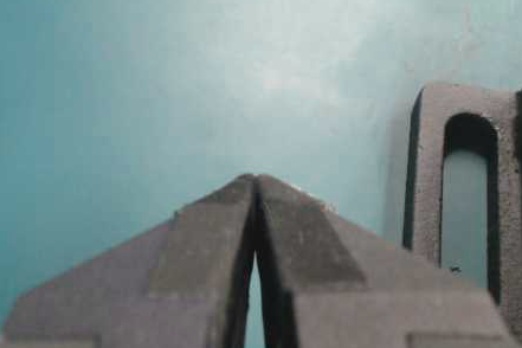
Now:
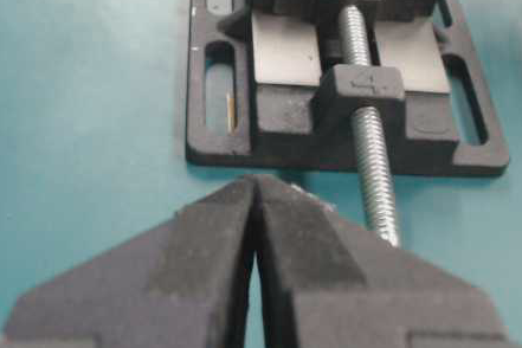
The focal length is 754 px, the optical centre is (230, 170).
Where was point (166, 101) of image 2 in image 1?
out of view
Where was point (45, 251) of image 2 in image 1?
out of view
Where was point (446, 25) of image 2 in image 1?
out of view
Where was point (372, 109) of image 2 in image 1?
out of view
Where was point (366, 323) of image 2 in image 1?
on the gripper
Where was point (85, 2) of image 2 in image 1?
hidden
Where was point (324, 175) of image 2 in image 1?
out of view
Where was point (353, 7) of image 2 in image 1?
out of view
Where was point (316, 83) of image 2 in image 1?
out of view
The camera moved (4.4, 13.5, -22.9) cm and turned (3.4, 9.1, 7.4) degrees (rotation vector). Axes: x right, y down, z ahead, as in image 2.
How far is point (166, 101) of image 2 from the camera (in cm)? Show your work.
In image 1: out of view, so can't triangulate
Depth by eye ≈ 40.2 cm
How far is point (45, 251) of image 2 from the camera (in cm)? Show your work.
In image 1: out of view, so can't triangulate
Depth by eye ≈ 33.2 cm
